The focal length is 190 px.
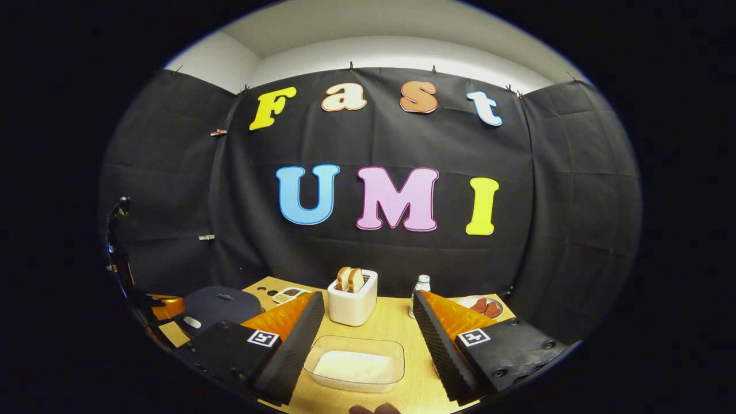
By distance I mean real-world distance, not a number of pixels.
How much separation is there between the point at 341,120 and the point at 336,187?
387mm

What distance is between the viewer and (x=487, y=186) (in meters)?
0.782

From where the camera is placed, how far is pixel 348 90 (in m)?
0.807

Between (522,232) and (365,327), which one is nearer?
(365,327)

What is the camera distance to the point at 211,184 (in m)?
0.709

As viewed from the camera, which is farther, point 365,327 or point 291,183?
point 291,183

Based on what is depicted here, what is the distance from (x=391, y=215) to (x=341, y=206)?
23.1 centimetres

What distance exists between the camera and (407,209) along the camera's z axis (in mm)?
817

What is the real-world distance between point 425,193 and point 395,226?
0.216 m

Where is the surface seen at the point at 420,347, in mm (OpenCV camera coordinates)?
(155, 461, 397)

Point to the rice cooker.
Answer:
[215,305]

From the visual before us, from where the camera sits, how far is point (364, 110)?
80.2 centimetres

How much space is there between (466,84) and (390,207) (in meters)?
1.026

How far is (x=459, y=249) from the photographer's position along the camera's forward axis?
80.4 centimetres

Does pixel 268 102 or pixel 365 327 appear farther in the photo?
pixel 268 102

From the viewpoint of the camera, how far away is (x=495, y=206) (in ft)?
2.563

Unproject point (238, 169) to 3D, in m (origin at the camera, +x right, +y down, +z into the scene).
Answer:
(-0.667, -0.245, 0.754)

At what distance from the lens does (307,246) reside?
848mm
